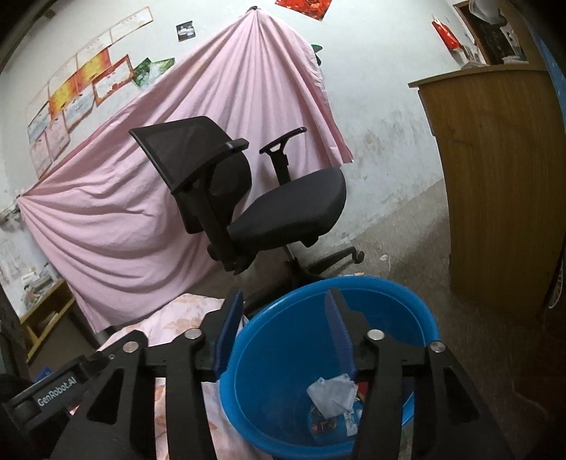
Prompt: camera to the point at (179, 239) distance pls
Measure in centimeters. No need to be exact.
Response: Around 99 cm

Prompt: camera to the point at (423, 254) distance pls
Measure in centimeters. No need to be exact.
Response: Around 89 cm

Prompt: camera to the point at (213, 241) distance pls
Measure in centimeters. No need to be exact.
Response: Around 53 cm

